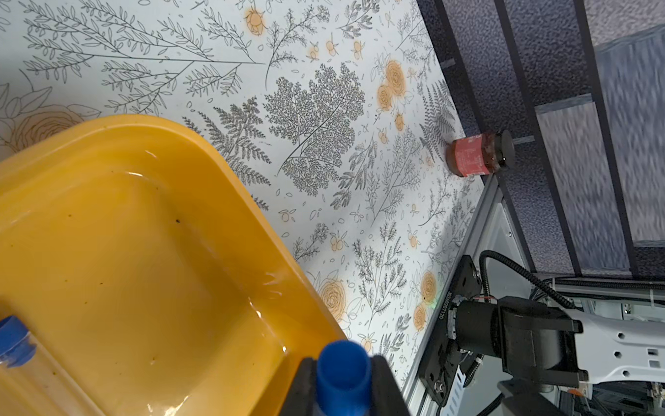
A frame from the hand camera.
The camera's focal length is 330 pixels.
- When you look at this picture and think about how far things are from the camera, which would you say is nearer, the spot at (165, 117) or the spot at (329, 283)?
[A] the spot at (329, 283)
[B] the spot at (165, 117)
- [B] the spot at (165, 117)
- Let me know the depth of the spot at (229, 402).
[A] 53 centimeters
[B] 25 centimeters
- [B] 25 centimeters
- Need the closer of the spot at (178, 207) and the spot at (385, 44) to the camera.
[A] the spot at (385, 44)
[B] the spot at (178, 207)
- [B] the spot at (178, 207)
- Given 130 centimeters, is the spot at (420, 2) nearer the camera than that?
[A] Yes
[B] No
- [A] Yes
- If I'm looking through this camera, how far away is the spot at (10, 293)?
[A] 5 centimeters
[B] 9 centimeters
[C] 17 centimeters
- [C] 17 centimeters
